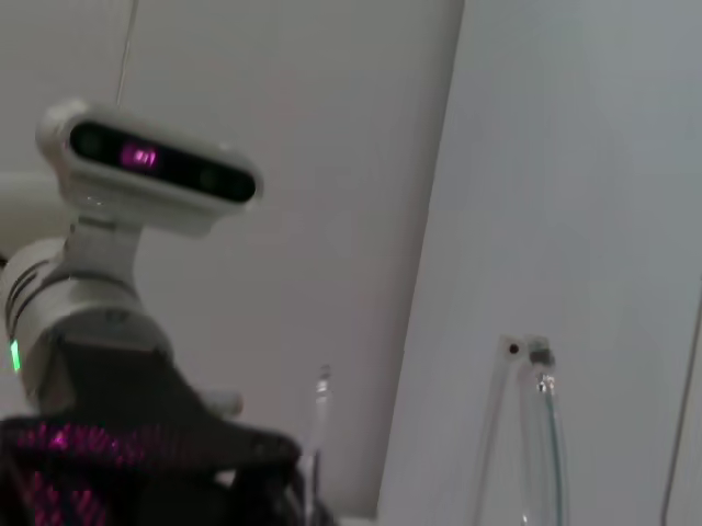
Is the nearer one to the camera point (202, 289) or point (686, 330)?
point (686, 330)

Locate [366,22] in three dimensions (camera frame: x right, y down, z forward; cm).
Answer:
(1.0, -27.1, 74.6)

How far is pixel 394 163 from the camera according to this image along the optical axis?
0.780 meters

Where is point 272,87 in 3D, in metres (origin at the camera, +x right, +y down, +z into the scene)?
(-0.092, -0.191, 0.713)

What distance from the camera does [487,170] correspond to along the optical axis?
2.260 ft

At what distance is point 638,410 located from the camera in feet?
1.580

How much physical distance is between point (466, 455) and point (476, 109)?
36.3 centimetres

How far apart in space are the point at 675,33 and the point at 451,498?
0.462m

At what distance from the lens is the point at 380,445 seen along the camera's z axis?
81.4cm

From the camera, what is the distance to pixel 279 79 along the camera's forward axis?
71.5 centimetres

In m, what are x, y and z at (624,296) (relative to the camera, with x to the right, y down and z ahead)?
(0.202, 0.024, 0.509)

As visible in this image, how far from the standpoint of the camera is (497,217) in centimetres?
66.4

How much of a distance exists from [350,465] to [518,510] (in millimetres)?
275

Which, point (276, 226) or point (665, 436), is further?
point (276, 226)

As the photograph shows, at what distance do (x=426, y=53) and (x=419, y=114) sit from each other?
70 mm

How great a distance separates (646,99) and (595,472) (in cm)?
29.1

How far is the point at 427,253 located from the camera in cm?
77.6

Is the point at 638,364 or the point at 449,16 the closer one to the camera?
the point at 638,364

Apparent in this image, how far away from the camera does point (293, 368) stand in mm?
766

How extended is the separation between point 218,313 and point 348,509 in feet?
0.966

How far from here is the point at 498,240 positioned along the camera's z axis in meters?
0.657
